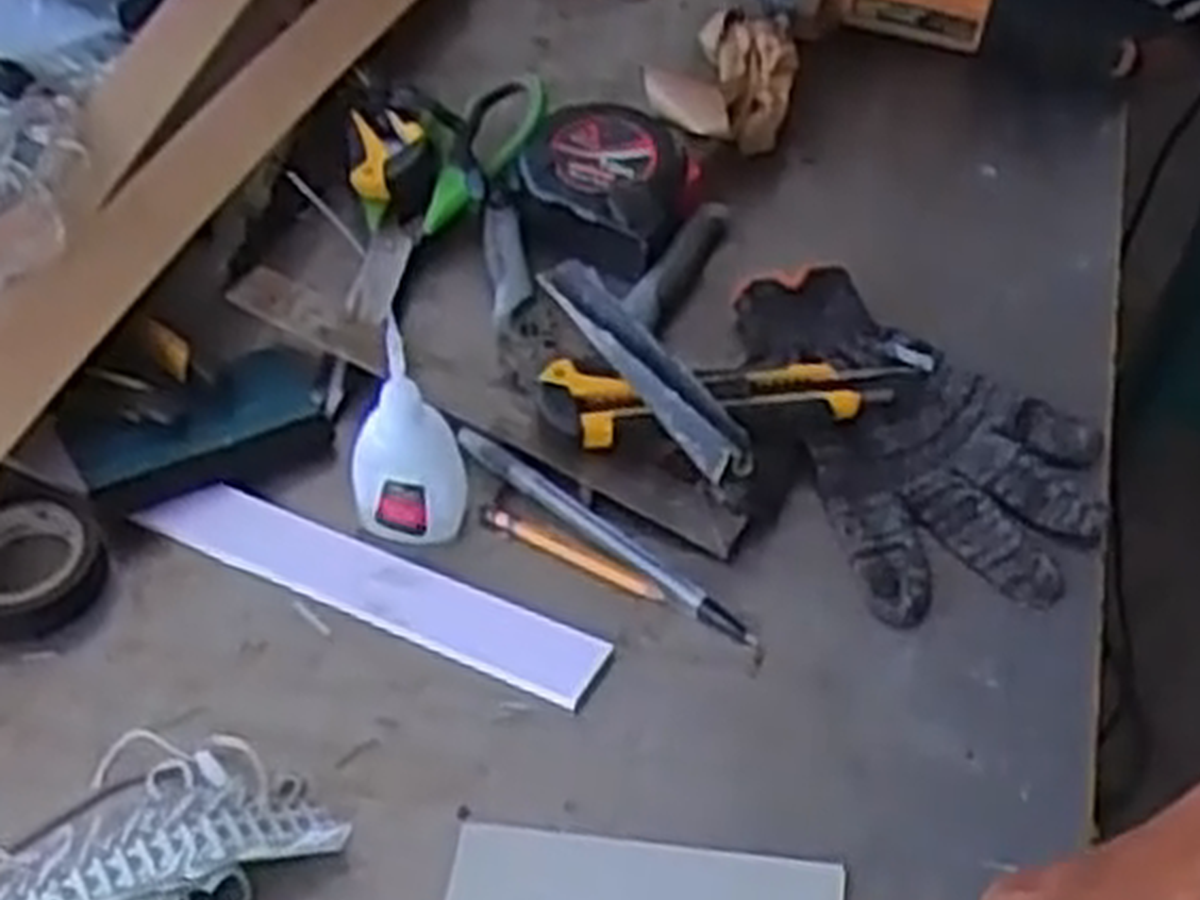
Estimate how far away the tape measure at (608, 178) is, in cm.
76.8
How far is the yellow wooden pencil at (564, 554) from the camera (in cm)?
63.6
